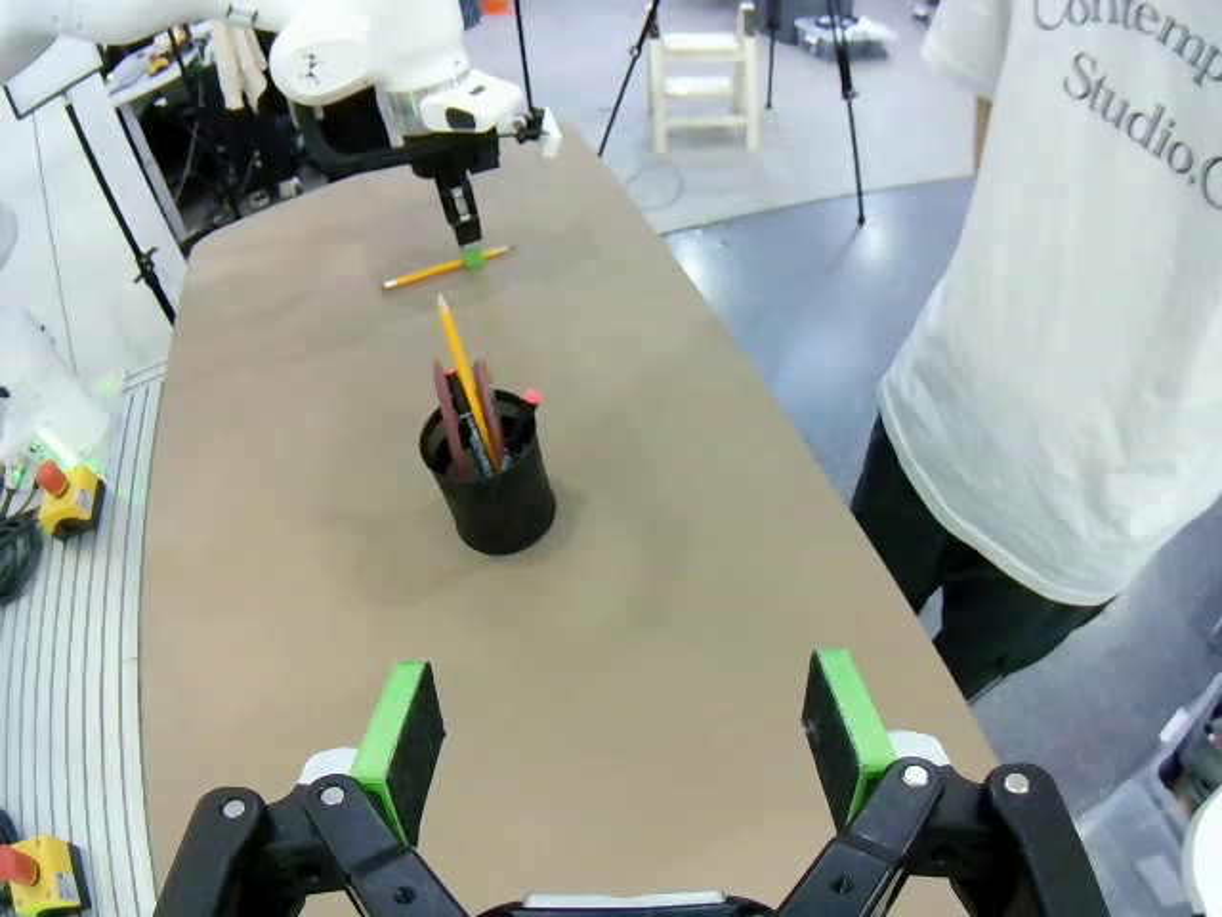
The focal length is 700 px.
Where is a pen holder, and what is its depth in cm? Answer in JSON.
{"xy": [503, 514], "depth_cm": 48.4}
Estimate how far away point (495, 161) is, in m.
0.65
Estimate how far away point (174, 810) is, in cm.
40.9
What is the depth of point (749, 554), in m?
0.51
